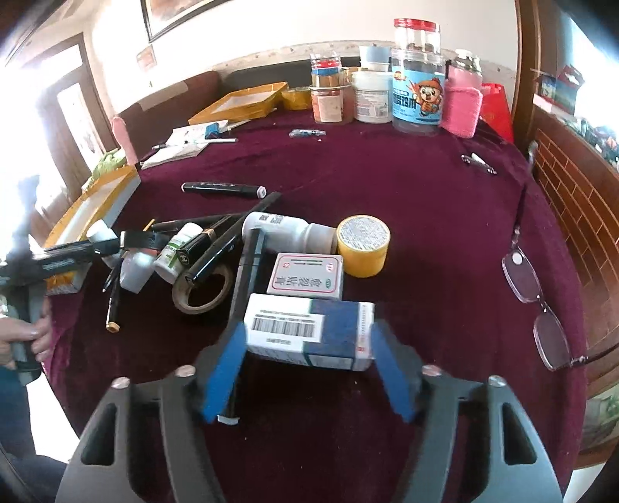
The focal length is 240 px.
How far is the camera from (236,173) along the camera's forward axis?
0.329 metres

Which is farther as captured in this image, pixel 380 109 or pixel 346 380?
pixel 380 109

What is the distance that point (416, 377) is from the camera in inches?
2.68

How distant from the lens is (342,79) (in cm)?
34.7

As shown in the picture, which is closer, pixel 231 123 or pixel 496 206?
pixel 496 206

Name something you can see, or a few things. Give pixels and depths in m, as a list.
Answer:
- box (309, 335): 0.128 m

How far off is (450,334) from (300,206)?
0.633ft

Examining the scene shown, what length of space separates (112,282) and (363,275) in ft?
0.865

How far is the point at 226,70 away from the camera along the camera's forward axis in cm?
141.2

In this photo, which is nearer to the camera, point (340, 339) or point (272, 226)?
point (340, 339)

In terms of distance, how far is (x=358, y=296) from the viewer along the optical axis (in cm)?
17.7

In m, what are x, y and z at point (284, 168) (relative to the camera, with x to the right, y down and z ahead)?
(-0.033, -0.128, 0.315)

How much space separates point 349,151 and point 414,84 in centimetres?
17.8

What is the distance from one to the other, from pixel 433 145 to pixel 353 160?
0.153 metres

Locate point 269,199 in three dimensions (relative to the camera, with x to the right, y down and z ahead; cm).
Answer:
(-4.1, -6.4, 24.3)

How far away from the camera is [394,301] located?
0.170 metres

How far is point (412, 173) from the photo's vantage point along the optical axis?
0.274 metres

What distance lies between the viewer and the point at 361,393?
131 millimetres
